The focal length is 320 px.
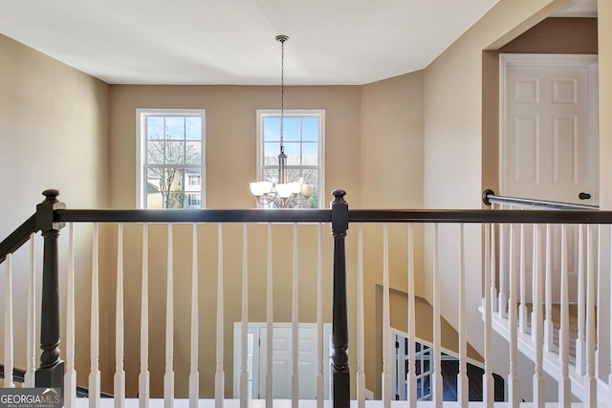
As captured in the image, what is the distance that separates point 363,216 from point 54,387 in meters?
1.46

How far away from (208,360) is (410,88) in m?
4.65

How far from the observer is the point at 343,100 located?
459cm

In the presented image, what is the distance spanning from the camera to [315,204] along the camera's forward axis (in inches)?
185

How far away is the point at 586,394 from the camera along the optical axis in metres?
1.37

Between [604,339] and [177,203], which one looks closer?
[604,339]

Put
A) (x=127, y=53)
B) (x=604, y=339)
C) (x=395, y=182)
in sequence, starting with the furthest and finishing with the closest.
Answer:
(x=395, y=182)
(x=127, y=53)
(x=604, y=339)

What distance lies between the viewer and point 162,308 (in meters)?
4.55

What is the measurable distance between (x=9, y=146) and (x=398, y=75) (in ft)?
14.3

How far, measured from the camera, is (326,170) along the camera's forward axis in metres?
4.63

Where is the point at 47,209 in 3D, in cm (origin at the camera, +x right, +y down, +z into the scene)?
(-107, 2, 133)

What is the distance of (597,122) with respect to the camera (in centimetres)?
277

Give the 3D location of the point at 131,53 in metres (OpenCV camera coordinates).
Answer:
(-1.89, -1.63, 3.48)

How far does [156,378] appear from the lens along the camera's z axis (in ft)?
14.8

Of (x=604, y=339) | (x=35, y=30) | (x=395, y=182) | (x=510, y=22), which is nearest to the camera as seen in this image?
(x=604, y=339)

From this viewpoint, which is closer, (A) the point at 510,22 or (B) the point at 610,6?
(B) the point at 610,6

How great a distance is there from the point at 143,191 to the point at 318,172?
2.58 m

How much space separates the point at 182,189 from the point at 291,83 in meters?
2.20

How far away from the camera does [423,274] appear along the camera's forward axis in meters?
4.09

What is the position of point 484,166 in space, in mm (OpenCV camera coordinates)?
(1570, -328, 2828)

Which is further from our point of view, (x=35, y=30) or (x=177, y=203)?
(x=177, y=203)

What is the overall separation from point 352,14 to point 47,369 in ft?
9.96

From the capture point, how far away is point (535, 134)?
2.84m
